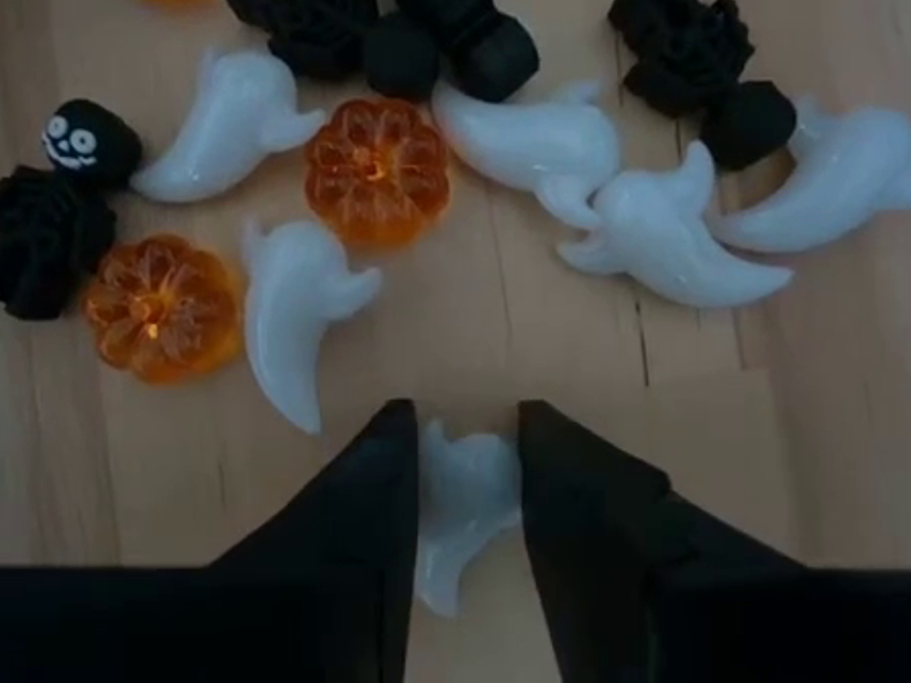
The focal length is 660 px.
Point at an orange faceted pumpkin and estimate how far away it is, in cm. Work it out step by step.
Location: (380, 155)
Opposite edges: (378, 102), (378, 245)
Size in pixels = 245 - 102 = 143 px
Physical size ≈ 2.2 cm
Depth = focal length × physical size / size in pixels = 660 × 2.2 / 143 = 10.2 cm
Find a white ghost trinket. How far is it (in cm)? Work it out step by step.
Location: (243, 125)
Opposite edges: (199, 201), (279, 62)
Size in pixels = √((279 - 199)² + (201 - 62)²) = 160 px
Physical size ≈ 2.5 cm
Depth = focal length × physical size / size in pixels = 660 × 2.5 / 160 = 10.3 cm
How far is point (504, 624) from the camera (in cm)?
11.0
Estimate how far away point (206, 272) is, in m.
0.104
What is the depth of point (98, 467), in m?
0.109
